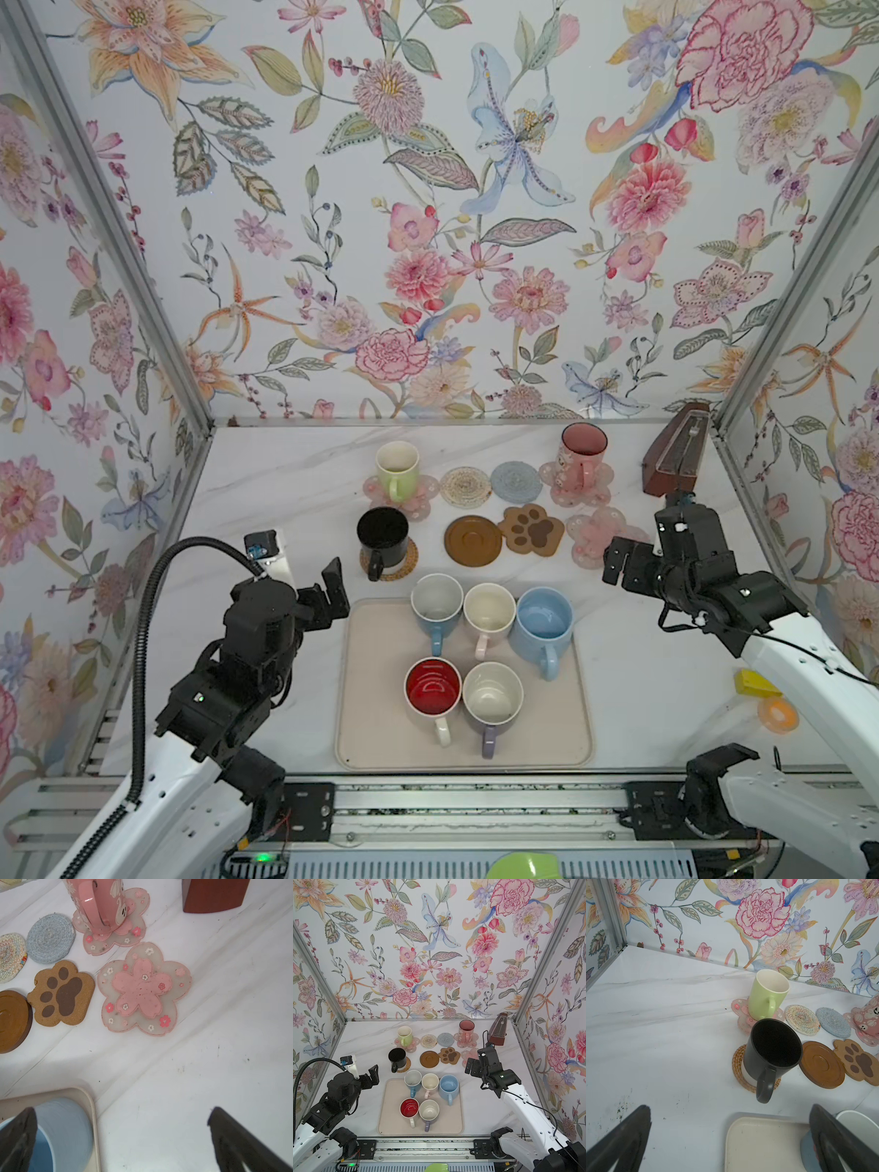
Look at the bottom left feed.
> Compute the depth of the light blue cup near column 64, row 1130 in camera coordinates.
The camera is separated from the light blue cup near column 64, row 1130 by 19 cm.
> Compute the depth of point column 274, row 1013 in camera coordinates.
The camera is separated from point column 274, row 1013 by 27 cm.
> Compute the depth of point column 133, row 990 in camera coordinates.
The camera is separated from point column 133, row 990 by 29 cm.
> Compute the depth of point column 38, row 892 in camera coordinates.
The camera is separated from point column 38, row 892 by 35 cm.
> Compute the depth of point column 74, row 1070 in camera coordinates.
The camera is separated from point column 74, row 1070 by 27 cm.
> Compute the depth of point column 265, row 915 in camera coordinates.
The camera is separated from point column 265, row 915 by 30 cm.
